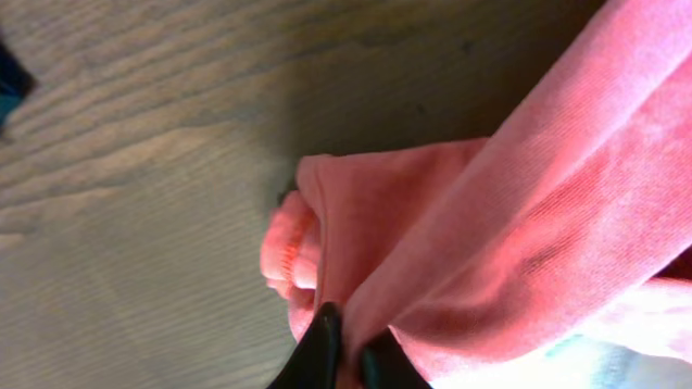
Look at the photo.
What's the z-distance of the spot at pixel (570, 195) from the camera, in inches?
5.7 inches.
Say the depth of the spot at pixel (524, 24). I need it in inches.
6.8 inches.
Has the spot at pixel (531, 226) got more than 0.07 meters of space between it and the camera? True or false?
True.
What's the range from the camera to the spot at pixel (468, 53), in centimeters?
17.9 centimeters.
